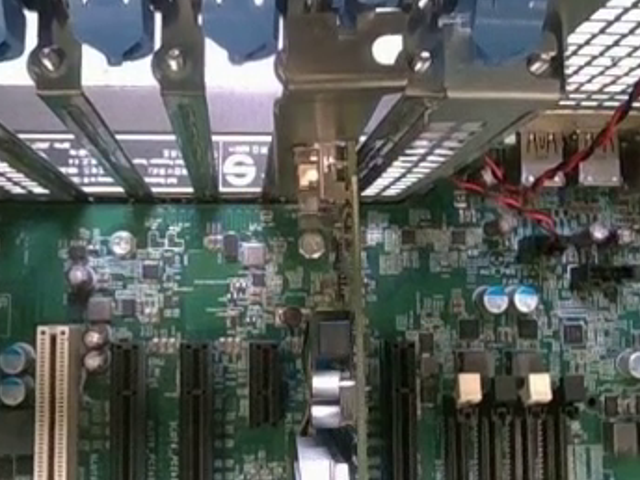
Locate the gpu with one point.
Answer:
(328, 395)

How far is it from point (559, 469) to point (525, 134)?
0.103m

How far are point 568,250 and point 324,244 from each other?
7.8 centimetres

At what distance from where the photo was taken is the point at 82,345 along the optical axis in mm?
215

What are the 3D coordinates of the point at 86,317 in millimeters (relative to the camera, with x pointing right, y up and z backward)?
(-72, -24, -221)

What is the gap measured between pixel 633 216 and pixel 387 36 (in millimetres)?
150

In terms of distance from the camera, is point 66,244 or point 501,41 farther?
point 66,244

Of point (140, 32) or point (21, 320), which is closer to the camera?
point (140, 32)

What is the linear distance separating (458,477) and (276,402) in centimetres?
6.1

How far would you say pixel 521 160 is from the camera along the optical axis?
225 mm

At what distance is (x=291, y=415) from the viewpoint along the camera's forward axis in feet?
0.736

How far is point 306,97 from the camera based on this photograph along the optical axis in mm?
129

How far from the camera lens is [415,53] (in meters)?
0.125

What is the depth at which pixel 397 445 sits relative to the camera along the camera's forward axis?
21.8 centimetres

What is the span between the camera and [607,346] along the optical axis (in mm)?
238

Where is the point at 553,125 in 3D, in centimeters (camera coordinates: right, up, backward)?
(6.8, 3.4, -22.1)

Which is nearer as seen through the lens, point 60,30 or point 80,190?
point 60,30

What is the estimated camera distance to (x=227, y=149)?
16.7cm
